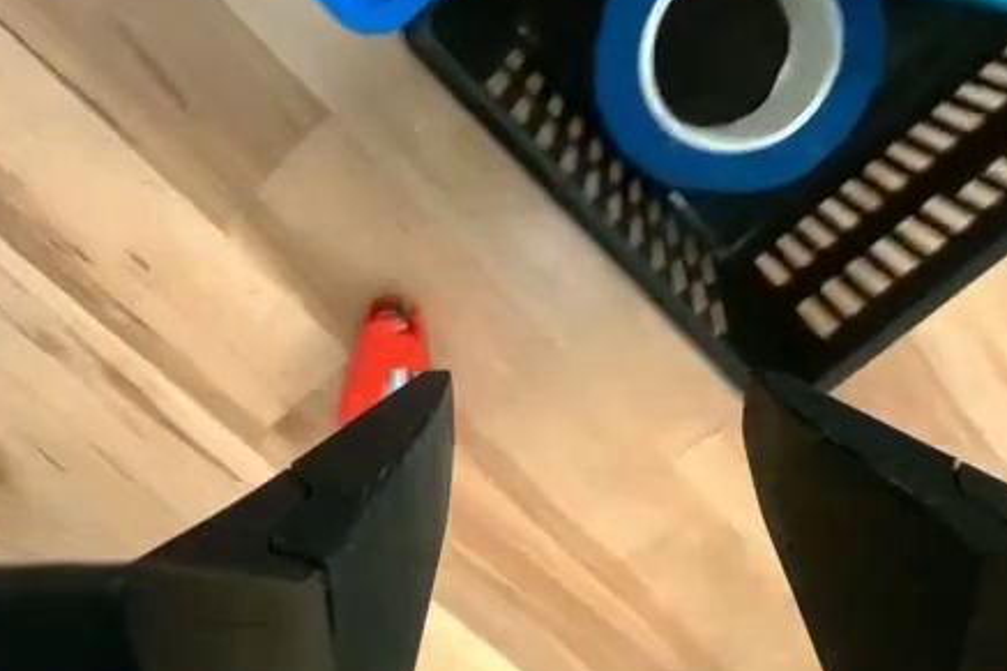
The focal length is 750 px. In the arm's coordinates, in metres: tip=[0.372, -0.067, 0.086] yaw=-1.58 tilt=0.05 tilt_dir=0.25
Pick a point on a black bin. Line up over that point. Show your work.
Black bin: pixel (593, 178)
Where the gripper would land: (586, 231)
Error right in the image ≈ -0.001 m
Error up in the image ≈ 0.023 m
Image right, in the arm's axes = (cos(yaw), sin(yaw)) = (cos(-1.58), sin(-1.58)) = (-0.009, -1.000)
Image up, in the arm's axes = (-sin(yaw), cos(yaw)) = (1.000, -0.009)
Move = error right · image right + error up · image up = -0.001 · (-0.009, -1.000) + 0.023 · (1.000, -0.009) = (0.023, 0.001) m
Target = tip + move = (0.372, -0.067) + (0.023, 0.001) = (0.395, -0.066) m
Length of the move = √(0.023² + 0.001²) = 0.023 m
Already lined up (within 0.02 m)? 0.023 ≥ 0.02, so no
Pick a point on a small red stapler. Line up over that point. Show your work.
Small red stapler: pixel (383, 356)
Where the gripper would land: (586, 231)
Error right in the image ≈ -0.052 m
Error up in the image ≈ -0.028 m
Image right, in the arm's axes = (cos(yaw), sin(yaw)) = (cos(-1.58), sin(-1.58)) = (-0.009, -1.000)
Image up, in the arm's axes = (-sin(yaw), cos(yaw)) = (1.000, -0.009)
Move = error right · image right + error up · image up = -0.052 · (-0.009, -1.000) + (-0.028) · (1.000, -0.009) = (-0.028, 0.052) m
Target = tip + move = (0.372, -0.067) + (-0.028, 0.052) = (0.344, -0.015) m
Length of the move = √((-0.028)² + 0.052²) = 0.059 m
Already lined up (within 0.02 m)? 0.059 ≥ 0.02, so no
